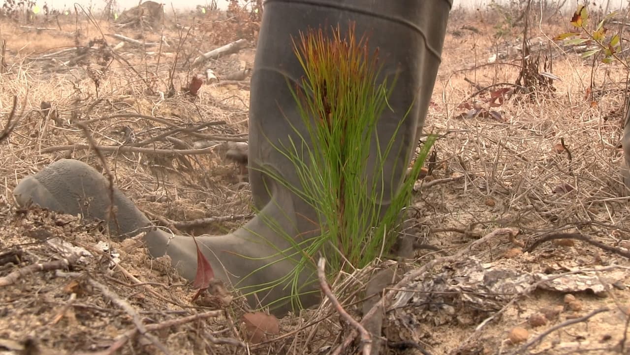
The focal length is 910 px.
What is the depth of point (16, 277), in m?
1.016
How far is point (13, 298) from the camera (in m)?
0.998
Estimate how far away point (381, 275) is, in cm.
111.3
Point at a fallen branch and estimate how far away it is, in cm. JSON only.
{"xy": [127, 150], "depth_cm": 161.2}
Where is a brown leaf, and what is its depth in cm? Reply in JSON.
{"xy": [202, 270], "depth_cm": 114.6}
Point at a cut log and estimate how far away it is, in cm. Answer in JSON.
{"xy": [220, 52], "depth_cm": 362.2}
